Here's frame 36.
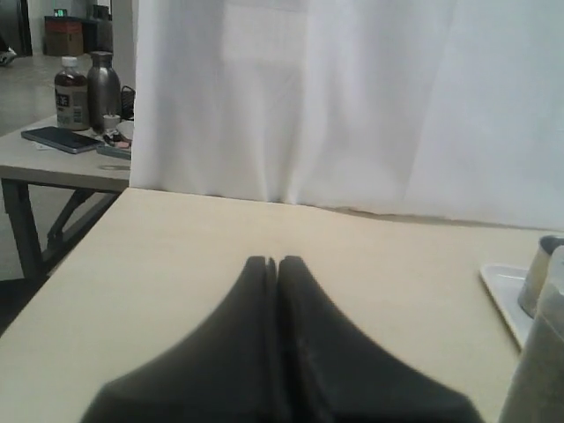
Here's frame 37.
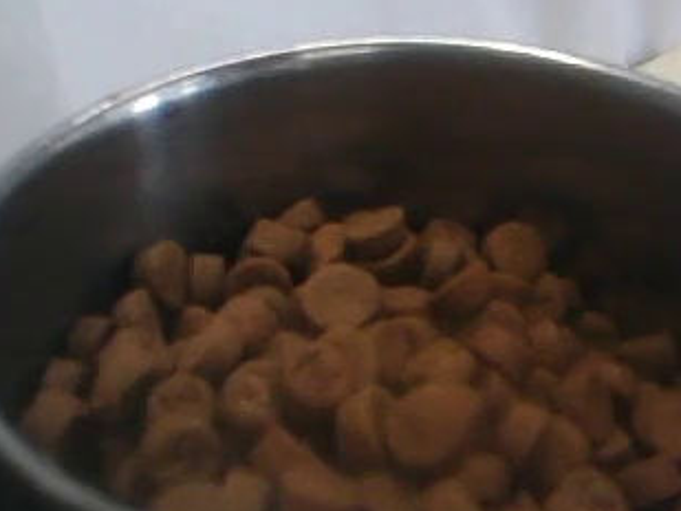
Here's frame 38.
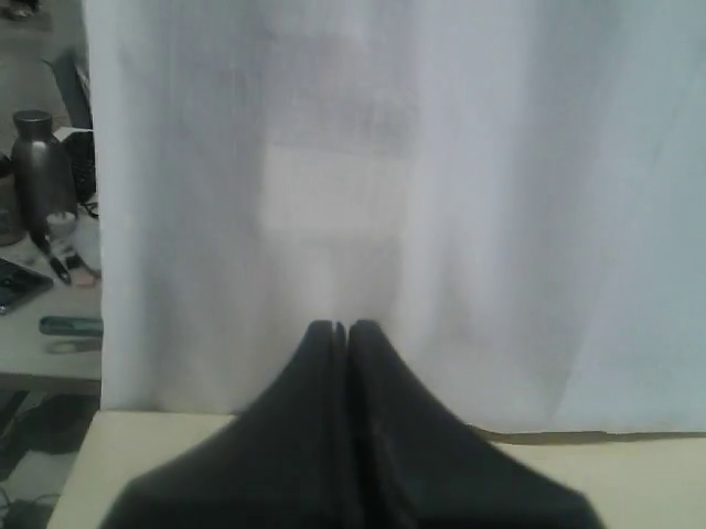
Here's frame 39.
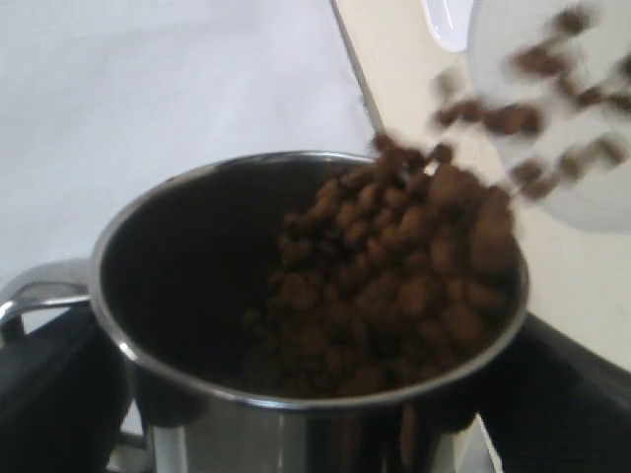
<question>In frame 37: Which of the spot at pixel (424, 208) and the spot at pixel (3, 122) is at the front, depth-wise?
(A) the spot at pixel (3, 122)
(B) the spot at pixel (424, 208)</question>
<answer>(B) the spot at pixel (424, 208)</answer>
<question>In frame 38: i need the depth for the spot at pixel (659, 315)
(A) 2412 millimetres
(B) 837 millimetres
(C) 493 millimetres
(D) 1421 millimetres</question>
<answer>(C) 493 millimetres</answer>
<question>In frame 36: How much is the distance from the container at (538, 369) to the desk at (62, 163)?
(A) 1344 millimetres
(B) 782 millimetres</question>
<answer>(B) 782 millimetres</answer>
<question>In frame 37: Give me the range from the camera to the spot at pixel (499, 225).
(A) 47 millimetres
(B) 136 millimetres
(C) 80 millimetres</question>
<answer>(B) 136 millimetres</answer>
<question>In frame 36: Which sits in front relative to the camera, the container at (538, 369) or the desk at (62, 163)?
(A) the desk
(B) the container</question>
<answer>(B) the container</answer>
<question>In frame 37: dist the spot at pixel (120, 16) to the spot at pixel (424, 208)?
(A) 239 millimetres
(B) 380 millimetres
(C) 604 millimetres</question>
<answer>(B) 380 millimetres</answer>
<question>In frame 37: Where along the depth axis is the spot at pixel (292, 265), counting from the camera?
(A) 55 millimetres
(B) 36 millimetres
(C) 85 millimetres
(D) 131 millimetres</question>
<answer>(D) 131 millimetres</answer>
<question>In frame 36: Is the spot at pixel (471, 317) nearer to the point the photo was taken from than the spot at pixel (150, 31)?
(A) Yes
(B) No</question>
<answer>(A) Yes</answer>
